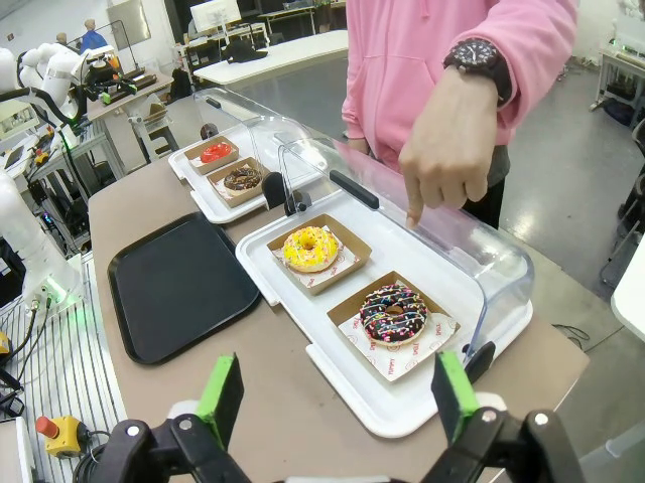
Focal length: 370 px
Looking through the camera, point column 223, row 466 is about 79 millimeters away.
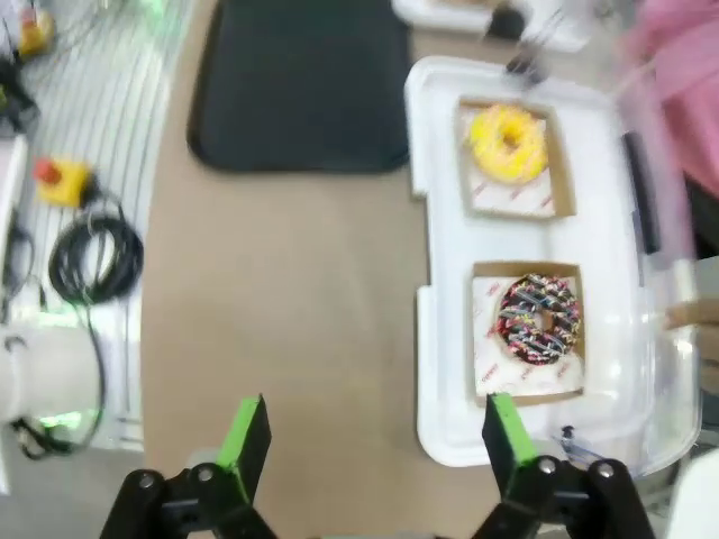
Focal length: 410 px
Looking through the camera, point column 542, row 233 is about 364 millimeters away.
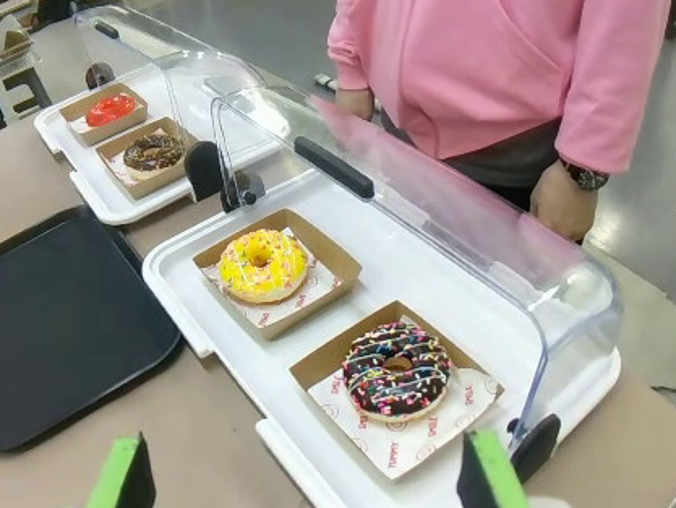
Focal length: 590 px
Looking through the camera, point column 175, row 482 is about 468 millimeters away.
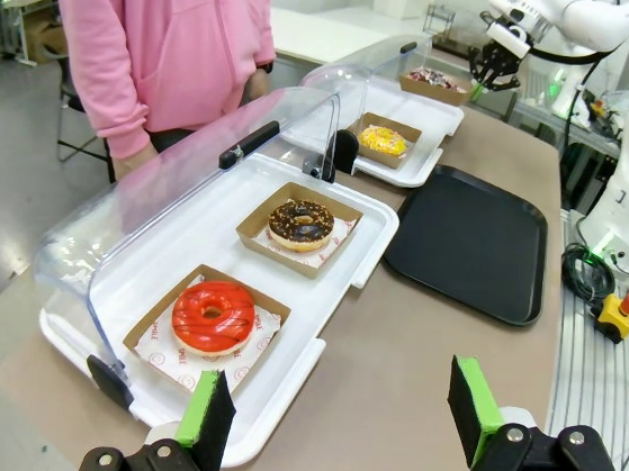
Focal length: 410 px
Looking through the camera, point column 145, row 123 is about 646 millimeters away.
